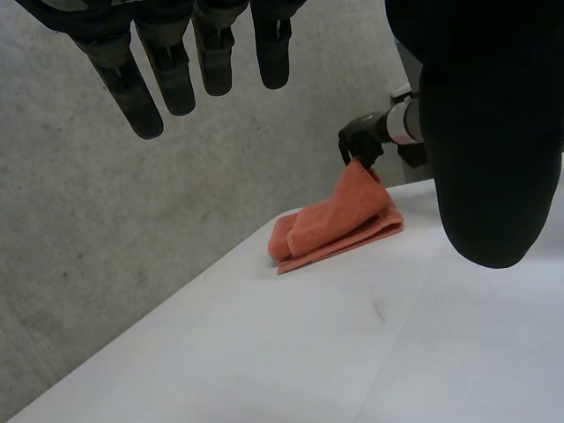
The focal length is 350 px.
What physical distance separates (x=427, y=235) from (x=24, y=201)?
25.93 inches

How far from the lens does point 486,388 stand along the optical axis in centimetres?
24.7

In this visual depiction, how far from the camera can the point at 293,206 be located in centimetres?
106.3

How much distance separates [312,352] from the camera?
0.366 metres

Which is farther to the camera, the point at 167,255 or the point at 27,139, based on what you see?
the point at 167,255

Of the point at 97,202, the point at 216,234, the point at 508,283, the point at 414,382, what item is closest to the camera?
the point at 414,382

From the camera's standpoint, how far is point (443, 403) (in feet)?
0.823

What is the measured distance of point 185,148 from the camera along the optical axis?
82.4cm

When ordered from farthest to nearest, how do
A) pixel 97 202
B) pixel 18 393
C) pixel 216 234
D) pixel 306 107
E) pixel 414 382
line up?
pixel 306 107 > pixel 216 234 > pixel 97 202 > pixel 18 393 > pixel 414 382

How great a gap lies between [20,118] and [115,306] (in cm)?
37.6

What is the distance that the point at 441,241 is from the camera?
0.464 meters

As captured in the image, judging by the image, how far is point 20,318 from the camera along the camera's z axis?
561mm

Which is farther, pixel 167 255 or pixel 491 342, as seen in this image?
pixel 167 255

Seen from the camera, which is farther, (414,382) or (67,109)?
(67,109)

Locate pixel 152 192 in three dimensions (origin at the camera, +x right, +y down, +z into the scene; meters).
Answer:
(-0.283, -0.048, 0.752)

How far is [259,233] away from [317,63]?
72.3cm

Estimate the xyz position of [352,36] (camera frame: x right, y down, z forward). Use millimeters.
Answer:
(295, -761, 1468)

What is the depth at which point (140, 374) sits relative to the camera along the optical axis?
0.477 m

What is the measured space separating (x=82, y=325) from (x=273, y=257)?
14.49 inches

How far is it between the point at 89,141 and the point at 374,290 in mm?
599

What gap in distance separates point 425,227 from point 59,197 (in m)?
0.630

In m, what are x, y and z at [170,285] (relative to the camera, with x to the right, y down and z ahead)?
(-0.245, 0.154, 0.752)

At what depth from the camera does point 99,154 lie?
0.682 m
